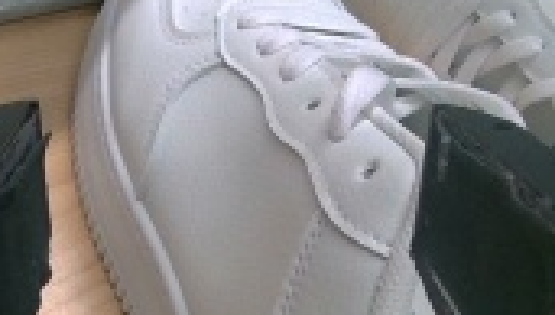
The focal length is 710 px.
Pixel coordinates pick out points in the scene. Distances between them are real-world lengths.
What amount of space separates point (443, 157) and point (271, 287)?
0.224ft

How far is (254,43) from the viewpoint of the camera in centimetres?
20.7

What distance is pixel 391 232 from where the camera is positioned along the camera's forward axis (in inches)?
5.70

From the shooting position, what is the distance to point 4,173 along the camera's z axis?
8.6 centimetres

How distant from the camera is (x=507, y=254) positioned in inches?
3.54

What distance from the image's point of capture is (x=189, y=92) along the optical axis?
0.206 m

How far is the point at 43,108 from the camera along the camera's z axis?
0.247 metres

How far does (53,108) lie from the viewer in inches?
9.82

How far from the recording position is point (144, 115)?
0.212m

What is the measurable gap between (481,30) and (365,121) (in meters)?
0.155

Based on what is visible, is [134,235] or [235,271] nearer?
[235,271]

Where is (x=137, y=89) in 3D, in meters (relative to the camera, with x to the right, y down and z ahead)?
(-0.044, -0.021, 0.218)

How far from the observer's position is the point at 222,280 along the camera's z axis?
0.176m

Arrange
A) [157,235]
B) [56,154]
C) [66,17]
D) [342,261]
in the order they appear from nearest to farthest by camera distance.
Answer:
[342,261] → [157,235] → [56,154] → [66,17]

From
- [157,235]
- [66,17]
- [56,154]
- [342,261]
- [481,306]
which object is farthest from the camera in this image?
[66,17]

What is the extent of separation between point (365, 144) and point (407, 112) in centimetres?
3.3

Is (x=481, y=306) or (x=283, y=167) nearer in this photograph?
(x=481, y=306)

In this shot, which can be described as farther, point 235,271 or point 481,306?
point 235,271

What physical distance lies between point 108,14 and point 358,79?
0.124m

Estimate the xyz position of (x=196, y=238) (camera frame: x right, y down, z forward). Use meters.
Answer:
(-0.022, 0.022, 0.188)

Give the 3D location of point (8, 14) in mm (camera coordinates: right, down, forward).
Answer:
(-105, -55, 263)

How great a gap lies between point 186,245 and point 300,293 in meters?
0.047
